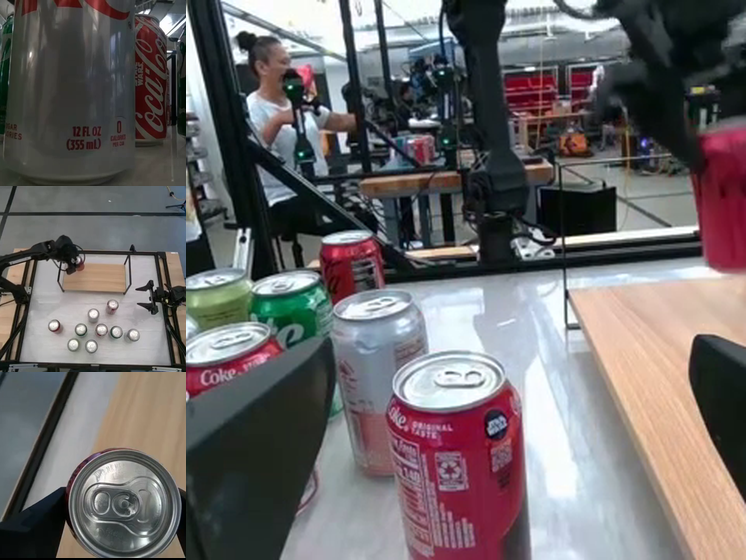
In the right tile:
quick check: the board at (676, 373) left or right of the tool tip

Right.

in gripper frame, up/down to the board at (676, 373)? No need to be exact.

138 mm down.

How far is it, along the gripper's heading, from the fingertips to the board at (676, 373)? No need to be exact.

Around 225 mm.

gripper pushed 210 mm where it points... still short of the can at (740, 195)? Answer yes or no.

Yes.

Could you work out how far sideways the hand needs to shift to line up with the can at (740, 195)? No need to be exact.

207 mm right.

